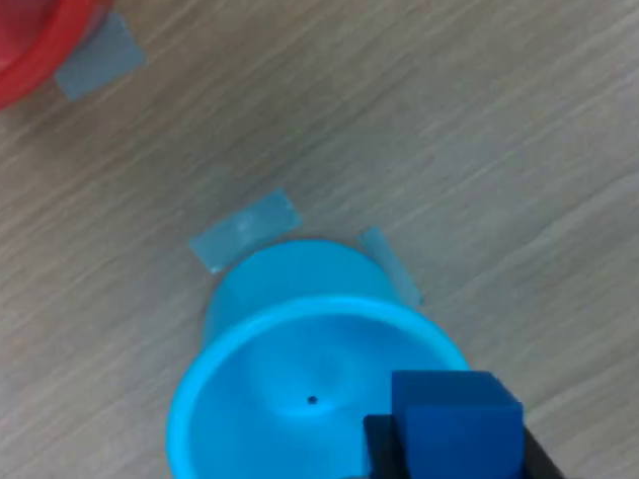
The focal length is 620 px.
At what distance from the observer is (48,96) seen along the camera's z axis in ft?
0.726

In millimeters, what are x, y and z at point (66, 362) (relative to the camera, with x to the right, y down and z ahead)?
(-105, 51, 259)

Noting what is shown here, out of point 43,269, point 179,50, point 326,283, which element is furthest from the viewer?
point 43,269

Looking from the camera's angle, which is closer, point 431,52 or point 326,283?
point 326,283

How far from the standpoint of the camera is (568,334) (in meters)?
0.286

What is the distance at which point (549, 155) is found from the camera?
0.832 ft

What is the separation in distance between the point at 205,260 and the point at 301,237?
40 millimetres

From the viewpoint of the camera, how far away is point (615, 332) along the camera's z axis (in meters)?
0.289

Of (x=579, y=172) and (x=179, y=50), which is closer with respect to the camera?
(x=179, y=50)

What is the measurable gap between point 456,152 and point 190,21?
112 mm

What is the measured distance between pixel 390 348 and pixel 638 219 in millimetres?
122

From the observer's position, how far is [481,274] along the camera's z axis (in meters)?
0.269

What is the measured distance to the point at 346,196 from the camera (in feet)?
0.815

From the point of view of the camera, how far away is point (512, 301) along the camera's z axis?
276mm

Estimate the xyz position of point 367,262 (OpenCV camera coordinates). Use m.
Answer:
(0.019, 0.009, 0.243)

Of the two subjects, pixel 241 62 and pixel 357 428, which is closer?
pixel 241 62

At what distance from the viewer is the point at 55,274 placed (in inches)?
9.64

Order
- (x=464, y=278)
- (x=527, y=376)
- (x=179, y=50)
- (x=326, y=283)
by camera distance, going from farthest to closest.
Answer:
(x=527, y=376), (x=464, y=278), (x=179, y=50), (x=326, y=283)

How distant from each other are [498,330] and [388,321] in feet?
0.372

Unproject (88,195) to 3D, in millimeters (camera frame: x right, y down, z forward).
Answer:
(-87, -16, 236)

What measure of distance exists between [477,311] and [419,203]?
0.195 feet

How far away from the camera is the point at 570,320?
0.283 metres

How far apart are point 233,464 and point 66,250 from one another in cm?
10.4
